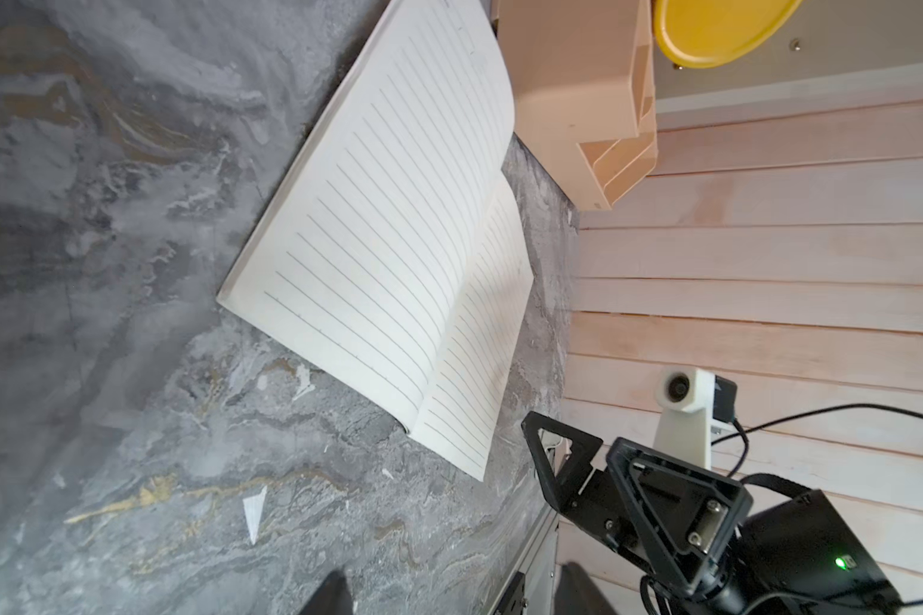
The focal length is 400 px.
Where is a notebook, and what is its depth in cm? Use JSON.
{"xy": [383, 275], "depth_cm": 18.5}
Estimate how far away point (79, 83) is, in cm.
9.4
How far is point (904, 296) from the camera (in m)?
0.466
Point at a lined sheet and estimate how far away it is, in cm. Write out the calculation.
Pixel: (455, 425)
Endpoints: (446, 457), (513, 194)
Span in the image = sqrt((513 - 446)^2 + (457 - 194)^2) = 271 px
Real span ≈ 20.5 cm
Distance from the camera = focal length * real span / span in the image = 400 * 20.5 / 271 = 30.3 cm
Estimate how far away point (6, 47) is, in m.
0.084
